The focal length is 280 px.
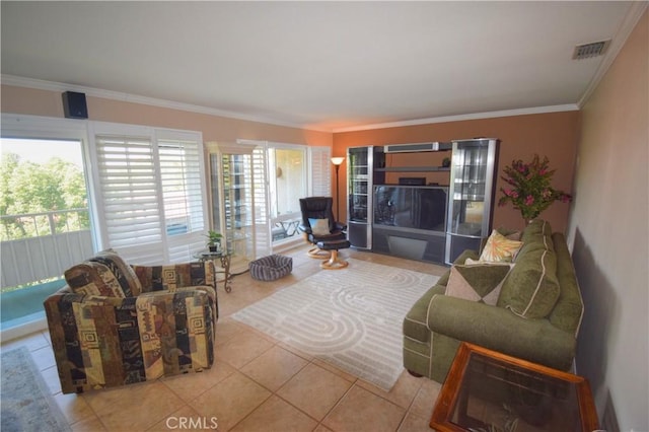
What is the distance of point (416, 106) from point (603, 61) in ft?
6.33

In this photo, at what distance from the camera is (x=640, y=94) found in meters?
1.46

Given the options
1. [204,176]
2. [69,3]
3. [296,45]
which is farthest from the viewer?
[204,176]

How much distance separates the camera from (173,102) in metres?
3.56

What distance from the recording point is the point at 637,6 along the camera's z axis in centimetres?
147

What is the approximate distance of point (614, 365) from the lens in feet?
4.52

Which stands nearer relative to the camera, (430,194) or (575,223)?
(575,223)

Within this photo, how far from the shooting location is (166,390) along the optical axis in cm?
201

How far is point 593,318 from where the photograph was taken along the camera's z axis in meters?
1.87

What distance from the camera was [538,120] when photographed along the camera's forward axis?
4125mm

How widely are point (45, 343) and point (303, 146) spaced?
14.6 ft

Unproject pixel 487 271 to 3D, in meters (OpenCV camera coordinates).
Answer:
(1.12, 0.38, 1.95)

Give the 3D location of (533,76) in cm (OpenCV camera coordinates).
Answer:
(197, -131, 267)

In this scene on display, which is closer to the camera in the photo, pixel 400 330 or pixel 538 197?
pixel 400 330

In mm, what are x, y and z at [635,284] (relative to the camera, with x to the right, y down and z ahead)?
(1388, 306, 1266)

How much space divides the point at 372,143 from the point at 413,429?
4.90m

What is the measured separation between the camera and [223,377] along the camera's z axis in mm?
2127

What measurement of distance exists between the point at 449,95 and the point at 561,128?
201 centimetres

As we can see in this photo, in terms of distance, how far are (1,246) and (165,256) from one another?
1.47 meters

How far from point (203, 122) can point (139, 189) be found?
49.8 inches

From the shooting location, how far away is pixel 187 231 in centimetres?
386

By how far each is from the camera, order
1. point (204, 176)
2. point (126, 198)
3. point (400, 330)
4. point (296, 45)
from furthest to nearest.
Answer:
point (204, 176)
point (126, 198)
point (400, 330)
point (296, 45)

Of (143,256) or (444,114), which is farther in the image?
(444,114)
